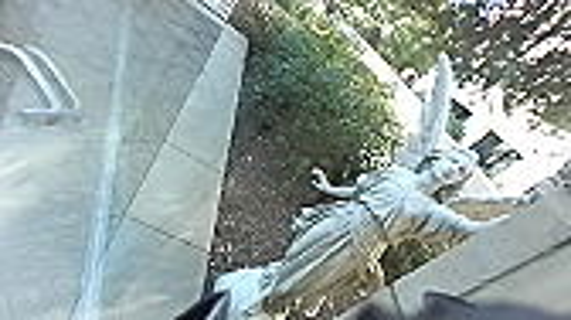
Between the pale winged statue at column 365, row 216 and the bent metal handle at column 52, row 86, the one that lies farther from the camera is the bent metal handle.
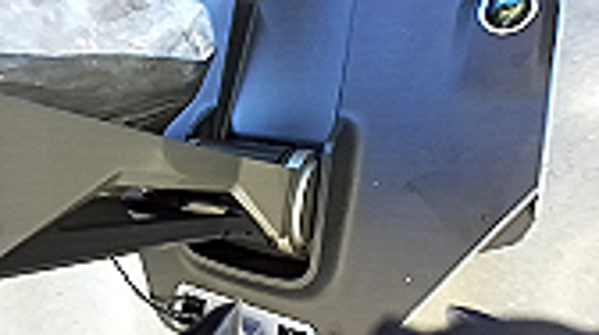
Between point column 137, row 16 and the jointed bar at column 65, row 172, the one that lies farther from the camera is point column 137, row 16.
